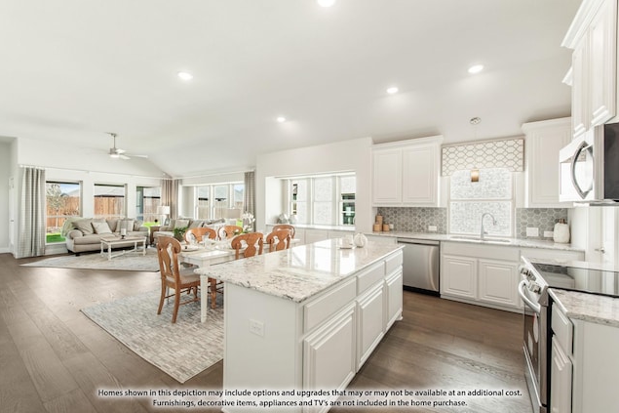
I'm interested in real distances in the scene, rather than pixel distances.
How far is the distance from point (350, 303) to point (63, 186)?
947 cm

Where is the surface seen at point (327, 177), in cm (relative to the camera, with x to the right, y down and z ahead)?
(43, -71, 624)

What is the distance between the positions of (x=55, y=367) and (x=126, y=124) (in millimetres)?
4575

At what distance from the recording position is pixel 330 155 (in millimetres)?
5347

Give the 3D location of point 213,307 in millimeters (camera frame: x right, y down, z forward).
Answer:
(-1282, 1349, 3464)

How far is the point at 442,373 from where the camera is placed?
2.16 meters

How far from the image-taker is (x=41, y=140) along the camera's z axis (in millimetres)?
6701

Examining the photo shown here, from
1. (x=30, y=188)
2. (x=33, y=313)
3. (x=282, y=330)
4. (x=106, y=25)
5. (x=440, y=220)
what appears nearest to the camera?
(x=282, y=330)

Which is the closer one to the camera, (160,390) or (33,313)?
(160,390)

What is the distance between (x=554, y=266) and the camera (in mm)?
1984

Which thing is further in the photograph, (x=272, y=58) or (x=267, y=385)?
(x=272, y=58)

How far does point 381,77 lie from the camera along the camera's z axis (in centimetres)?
318

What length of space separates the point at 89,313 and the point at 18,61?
3026 millimetres

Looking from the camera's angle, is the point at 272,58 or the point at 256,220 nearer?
the point at 272,58

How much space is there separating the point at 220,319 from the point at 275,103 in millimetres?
3169

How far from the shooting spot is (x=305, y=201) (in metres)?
6.60

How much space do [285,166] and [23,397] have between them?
5.00 m

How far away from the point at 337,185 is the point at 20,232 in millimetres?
7945

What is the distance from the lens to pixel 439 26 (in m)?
2.22

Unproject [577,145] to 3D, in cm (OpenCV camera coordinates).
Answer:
(163, -37, 157)

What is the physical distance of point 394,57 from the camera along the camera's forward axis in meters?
2.71

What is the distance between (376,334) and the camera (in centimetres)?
240

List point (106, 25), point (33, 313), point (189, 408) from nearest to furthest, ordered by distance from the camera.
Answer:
point (189, 408) < point (106, 25) < point (33, 313)
